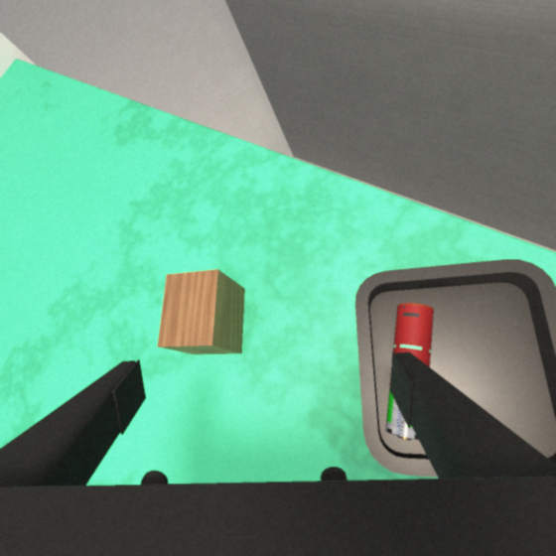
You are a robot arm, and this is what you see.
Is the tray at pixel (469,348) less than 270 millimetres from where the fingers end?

Yes.

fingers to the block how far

77 millimetres.

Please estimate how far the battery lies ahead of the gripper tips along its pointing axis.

44 millimetres.

